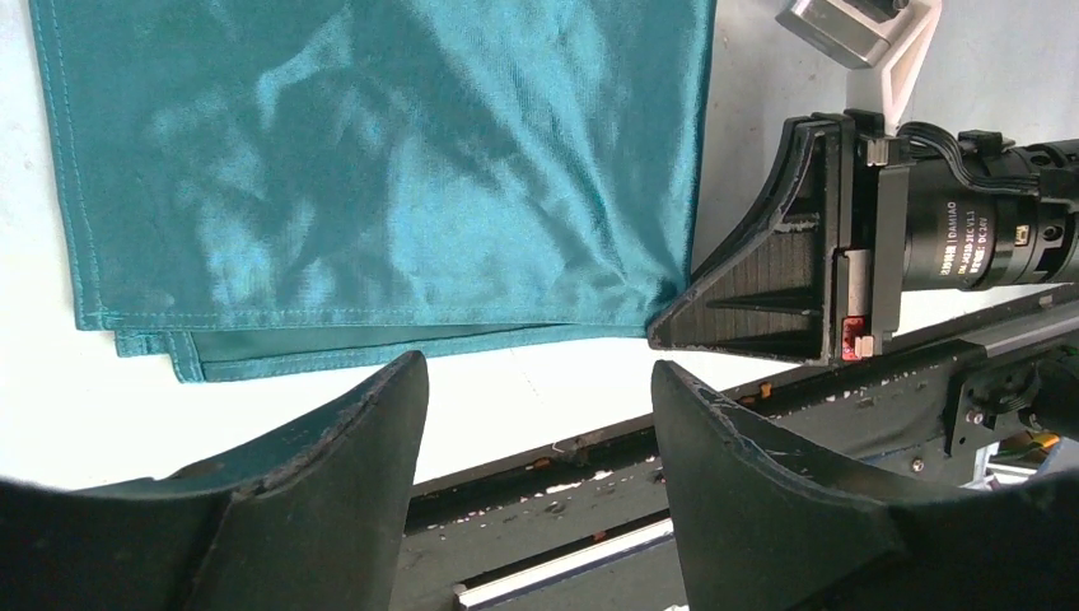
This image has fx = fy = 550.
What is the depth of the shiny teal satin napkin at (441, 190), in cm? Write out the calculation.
True size ≈ 25.8 cm
Edges: (59, 190), (695, 190)
Apparent size = 695 - 59 = 636 px
Depth = focal length · true size / apparent size = 550 · 25.8 / 636 = 22.3 cm
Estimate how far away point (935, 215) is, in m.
0.211
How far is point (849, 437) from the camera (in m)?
0.369
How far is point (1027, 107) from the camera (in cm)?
34.5
